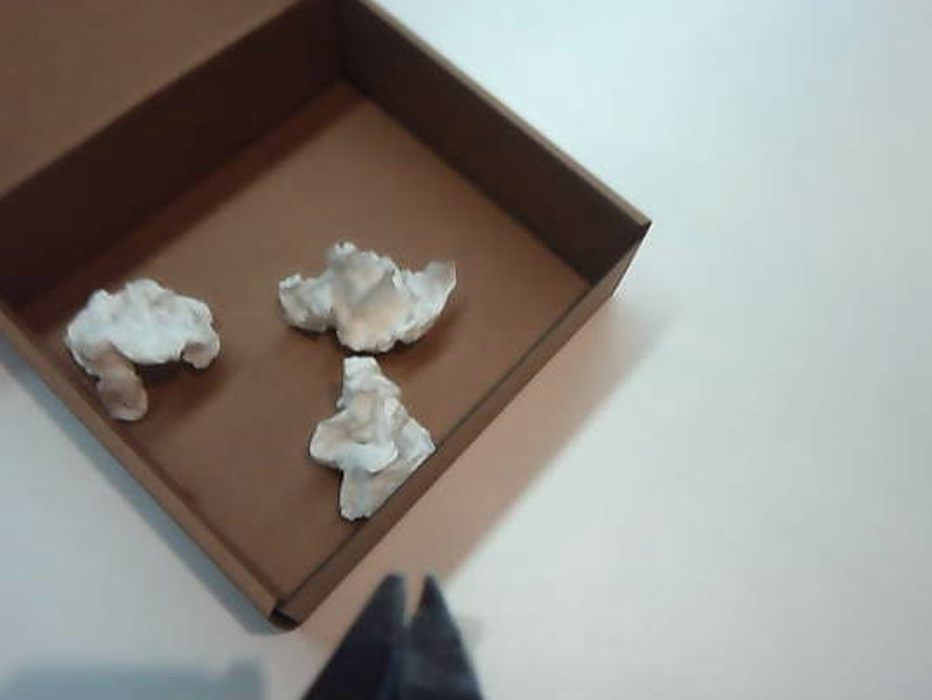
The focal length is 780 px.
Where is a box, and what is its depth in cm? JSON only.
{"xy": [163, 103], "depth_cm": 33.0}
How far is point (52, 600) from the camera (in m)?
0.297
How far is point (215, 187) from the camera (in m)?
0.376
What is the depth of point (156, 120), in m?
0.333
